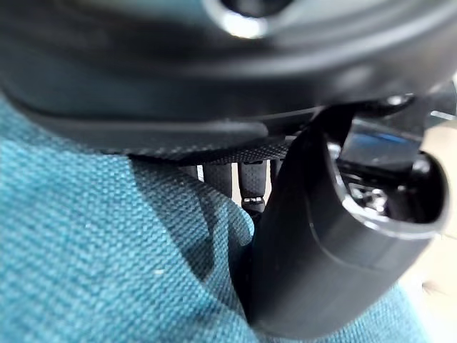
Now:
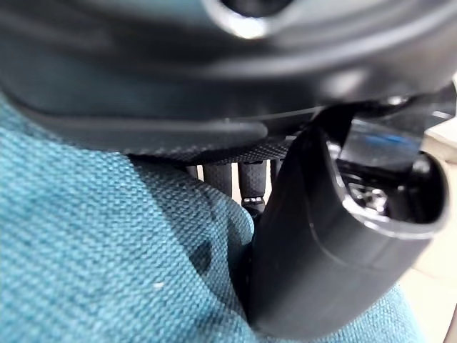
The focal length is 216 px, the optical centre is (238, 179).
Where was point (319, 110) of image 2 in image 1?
on the gripper
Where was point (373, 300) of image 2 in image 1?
on the gripper
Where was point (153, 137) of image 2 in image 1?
on the gripper
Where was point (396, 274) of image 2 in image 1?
on the gripper
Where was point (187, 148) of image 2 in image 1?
on the gripper
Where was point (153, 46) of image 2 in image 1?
on the gripper
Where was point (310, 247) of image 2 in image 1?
on the gripper
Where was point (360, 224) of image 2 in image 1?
on the gripper
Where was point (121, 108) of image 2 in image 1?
on the gripper
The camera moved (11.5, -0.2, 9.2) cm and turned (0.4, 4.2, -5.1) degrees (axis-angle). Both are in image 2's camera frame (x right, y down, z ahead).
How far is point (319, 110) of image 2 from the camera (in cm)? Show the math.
In image 1: it moves with the camera, so can't triangulate
Depth by eye ≈ 5.9 cm
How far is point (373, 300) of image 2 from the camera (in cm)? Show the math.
In image 1: it moves with the camera, so can't triangulate
Depth by eye ≈ 6.2 cm
